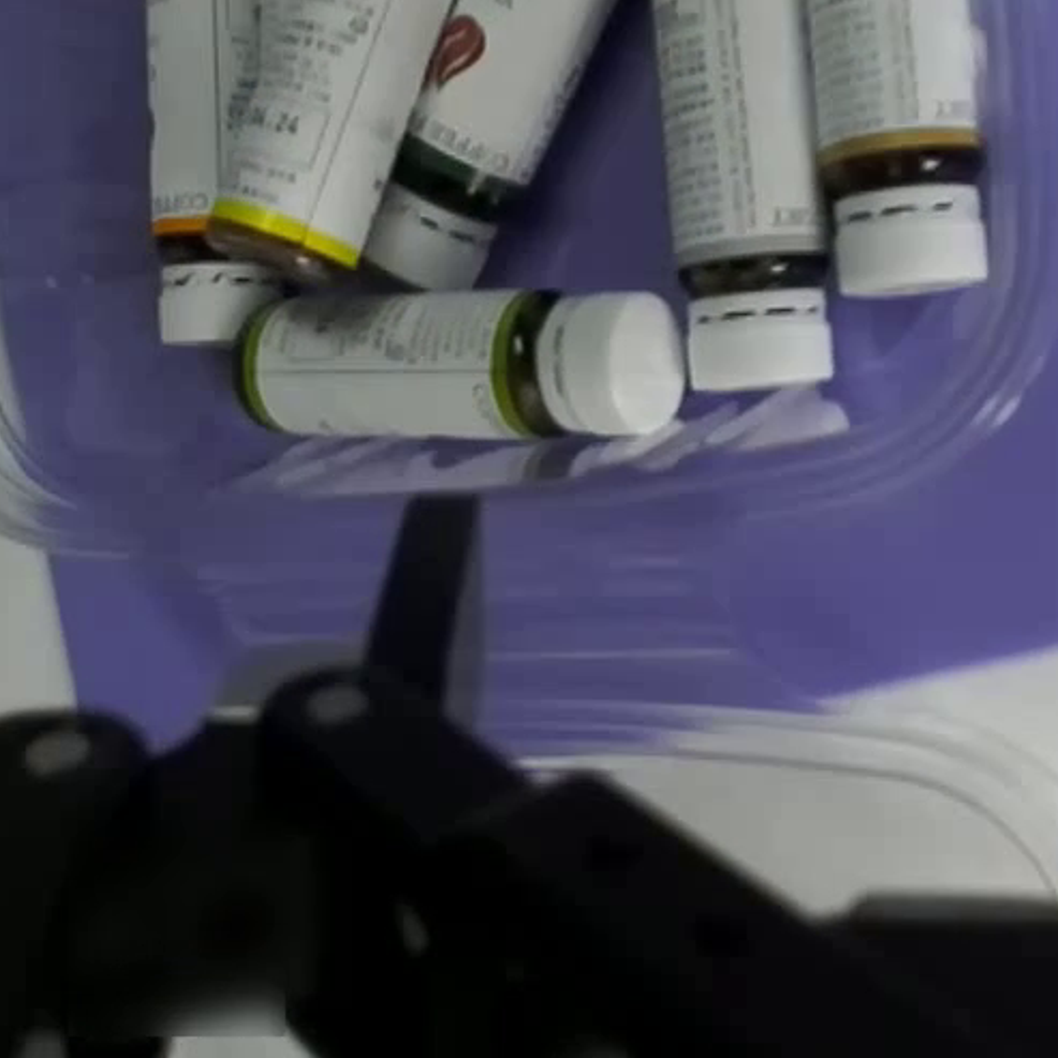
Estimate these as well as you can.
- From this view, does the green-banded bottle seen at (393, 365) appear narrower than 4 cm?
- yes
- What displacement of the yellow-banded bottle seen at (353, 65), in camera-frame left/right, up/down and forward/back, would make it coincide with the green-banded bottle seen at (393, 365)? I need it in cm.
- right 0.5 cm; down 4.6 cm; forward 0.9 cm
